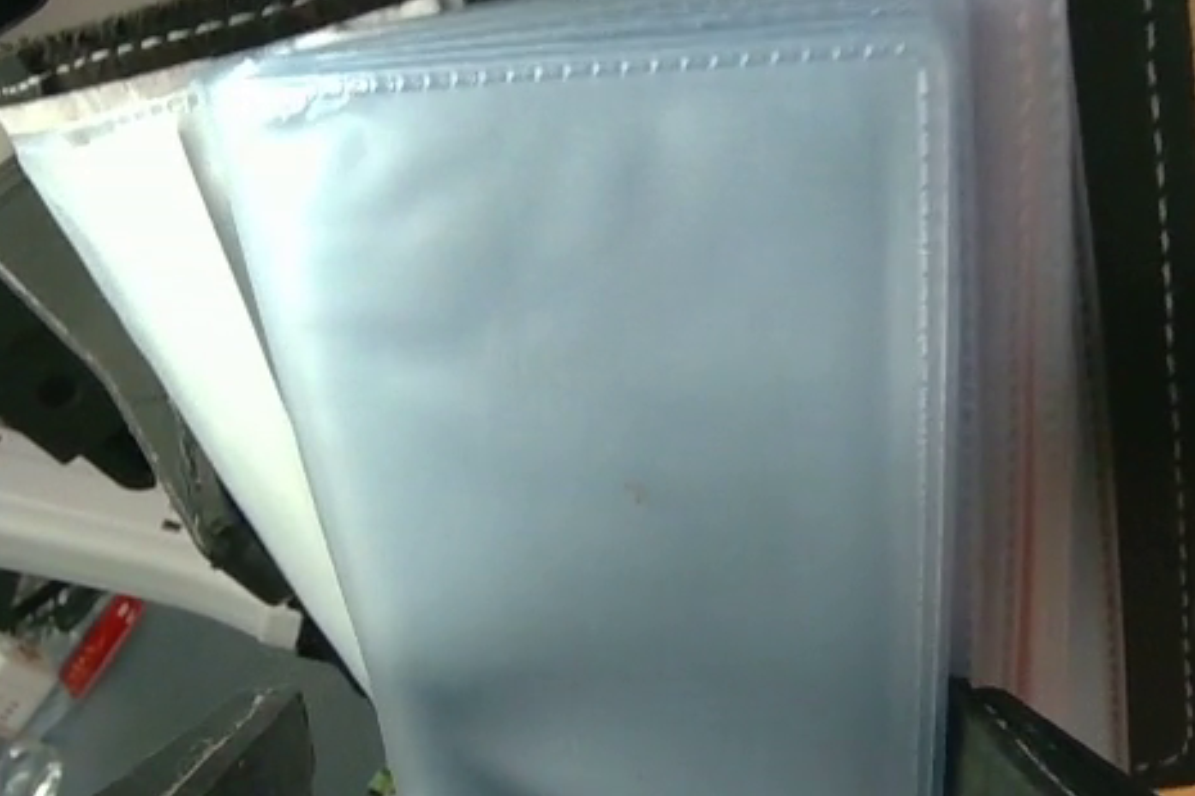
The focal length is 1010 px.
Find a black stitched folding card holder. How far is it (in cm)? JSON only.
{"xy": [695, 311], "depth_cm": 7.9}
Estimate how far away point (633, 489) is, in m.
0.083
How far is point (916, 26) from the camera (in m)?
0.068
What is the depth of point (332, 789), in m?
0.602
